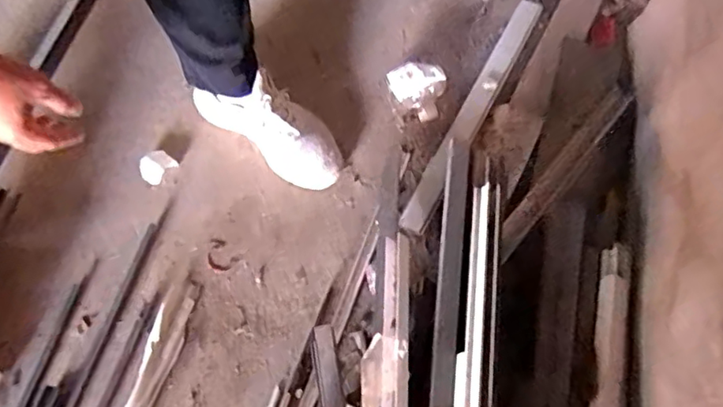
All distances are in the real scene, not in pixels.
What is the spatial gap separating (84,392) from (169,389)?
123 millimetres

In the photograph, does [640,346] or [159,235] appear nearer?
[640,346]

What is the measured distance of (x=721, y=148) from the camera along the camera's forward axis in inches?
26.70

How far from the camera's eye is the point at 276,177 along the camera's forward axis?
3.304 feet

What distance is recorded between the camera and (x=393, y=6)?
114.9 centimetres

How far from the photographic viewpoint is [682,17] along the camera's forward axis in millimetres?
883

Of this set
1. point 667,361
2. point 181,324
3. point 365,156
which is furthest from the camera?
point 365,156

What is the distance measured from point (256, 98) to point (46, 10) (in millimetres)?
572

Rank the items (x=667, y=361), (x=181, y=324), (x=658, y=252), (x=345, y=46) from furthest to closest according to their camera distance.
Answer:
(x=345, y=46)
(x=181, y=324)
(x=658, y=252)
(x=667, y=361)

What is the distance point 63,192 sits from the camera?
3.306ft

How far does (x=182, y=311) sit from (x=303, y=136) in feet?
1.08

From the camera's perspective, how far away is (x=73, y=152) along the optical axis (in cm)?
103.1

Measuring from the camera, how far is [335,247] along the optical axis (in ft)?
3.13

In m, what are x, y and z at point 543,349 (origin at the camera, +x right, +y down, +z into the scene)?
(0.238, 0.190, 0.790)

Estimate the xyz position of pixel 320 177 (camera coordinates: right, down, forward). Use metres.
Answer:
(-0.066, -0.043, 0.982)

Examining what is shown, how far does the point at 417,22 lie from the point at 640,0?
1.346ft

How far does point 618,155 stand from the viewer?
1004mm

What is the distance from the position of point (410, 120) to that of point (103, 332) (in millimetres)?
593

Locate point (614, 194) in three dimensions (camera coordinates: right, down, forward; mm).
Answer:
(403, -14, 963)

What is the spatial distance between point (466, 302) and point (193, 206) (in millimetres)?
480

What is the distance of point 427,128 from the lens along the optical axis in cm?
102.8

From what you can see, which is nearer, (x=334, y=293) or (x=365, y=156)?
(x=334, y=293)

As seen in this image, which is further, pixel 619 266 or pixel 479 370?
pixel 619 266
